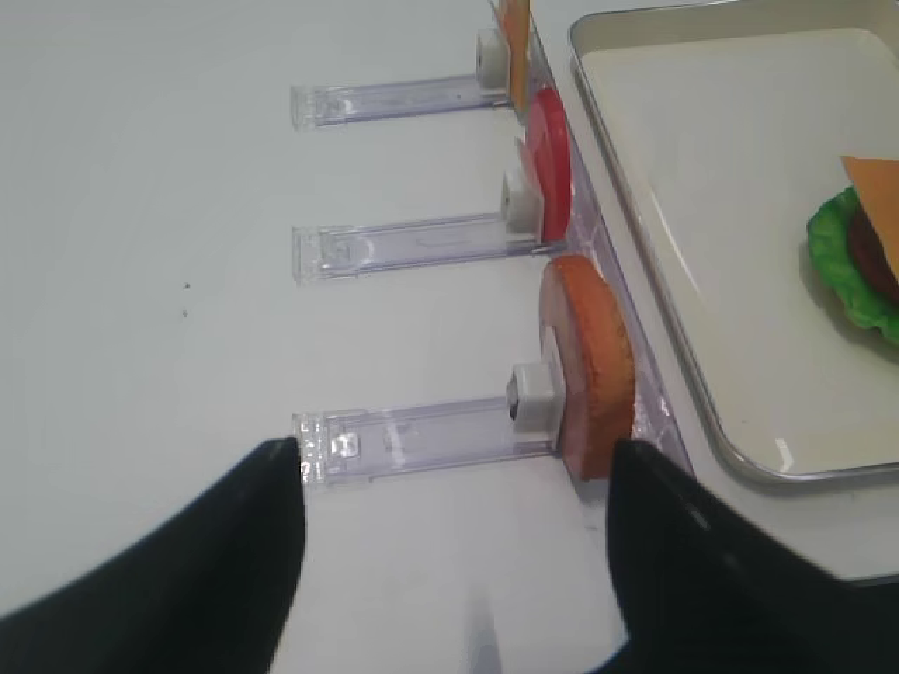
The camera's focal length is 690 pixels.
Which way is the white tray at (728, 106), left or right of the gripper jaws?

right

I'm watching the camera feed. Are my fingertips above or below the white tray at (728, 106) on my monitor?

below

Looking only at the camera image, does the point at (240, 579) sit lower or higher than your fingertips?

lower

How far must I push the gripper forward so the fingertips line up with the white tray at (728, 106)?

approximately 38.1 cm

